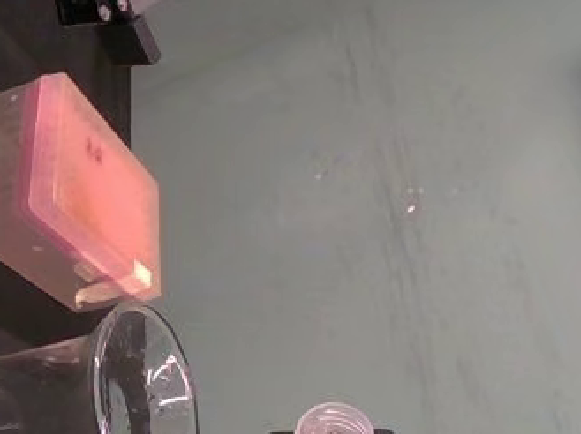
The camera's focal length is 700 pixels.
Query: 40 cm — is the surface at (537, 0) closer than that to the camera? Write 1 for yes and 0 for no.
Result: 0
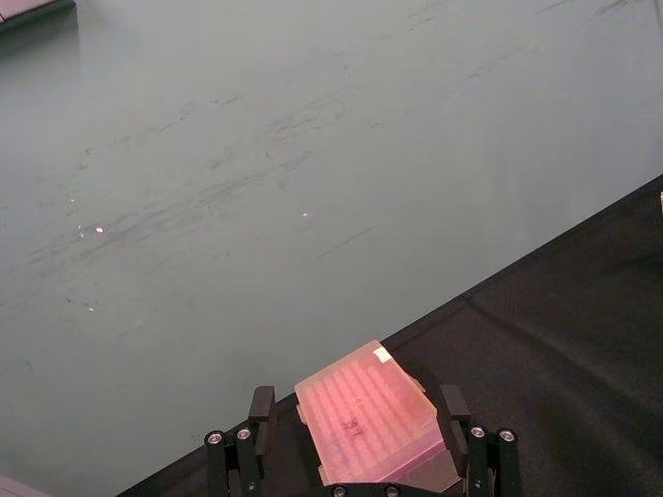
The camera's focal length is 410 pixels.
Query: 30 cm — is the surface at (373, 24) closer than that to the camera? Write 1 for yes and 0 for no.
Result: 0
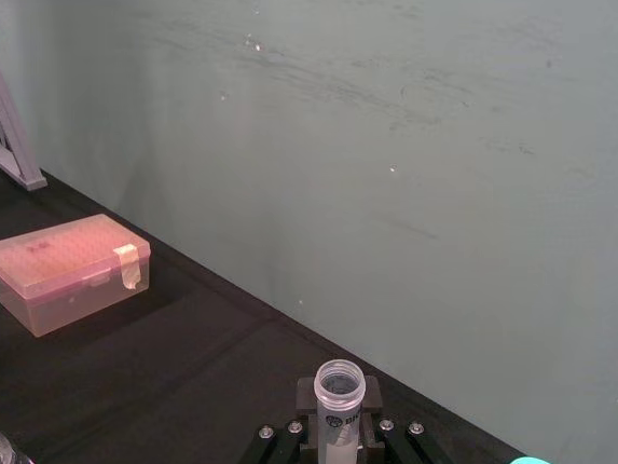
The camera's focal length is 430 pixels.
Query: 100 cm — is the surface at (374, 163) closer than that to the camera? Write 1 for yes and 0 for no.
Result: 1
